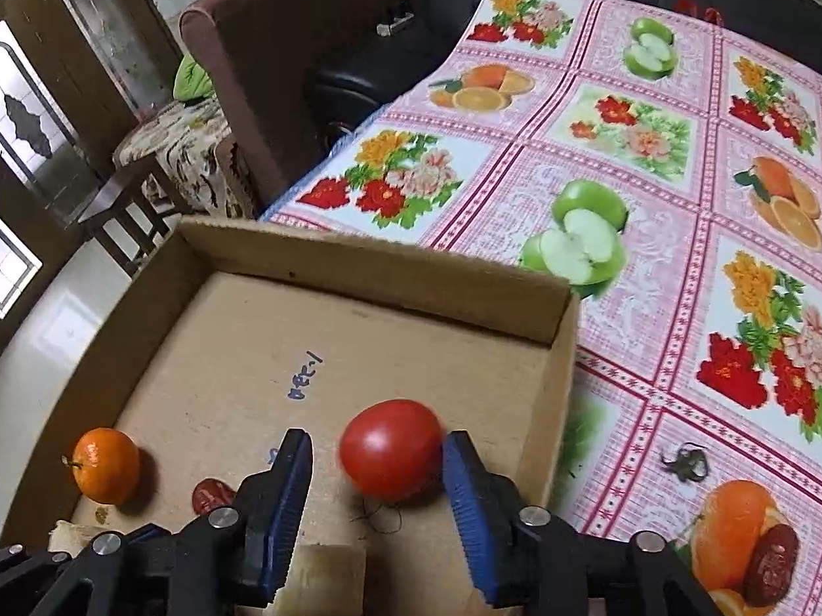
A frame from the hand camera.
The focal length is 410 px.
[INFO] breadth of the round red tomato: 3.5 cm
[INFO] the shallow cardboard box camera range: 16.4 cm
